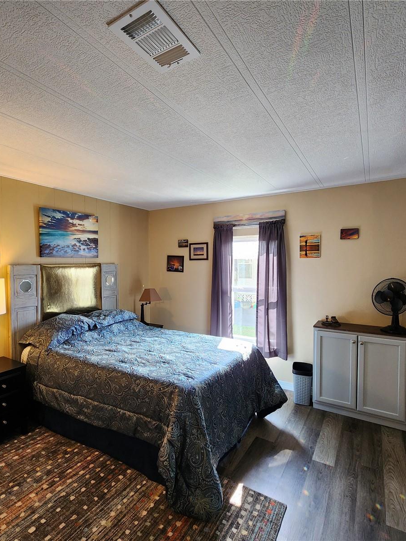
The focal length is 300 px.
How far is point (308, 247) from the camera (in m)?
3.638
